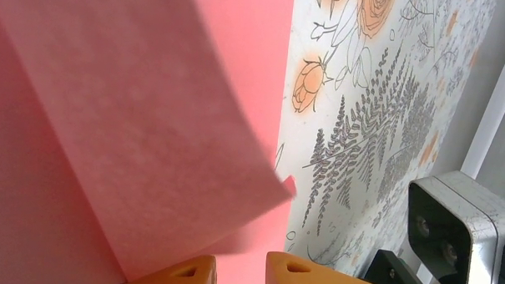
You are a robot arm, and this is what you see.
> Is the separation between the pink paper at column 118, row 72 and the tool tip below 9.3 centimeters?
Yes.
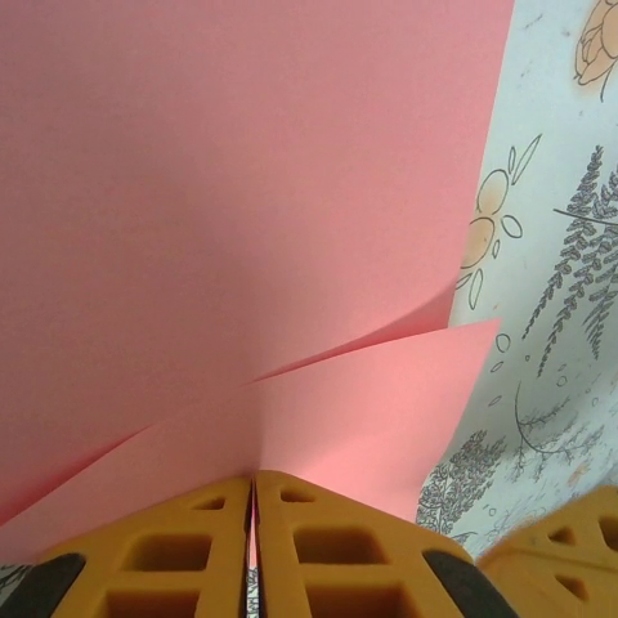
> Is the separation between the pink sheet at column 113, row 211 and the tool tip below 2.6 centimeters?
No.
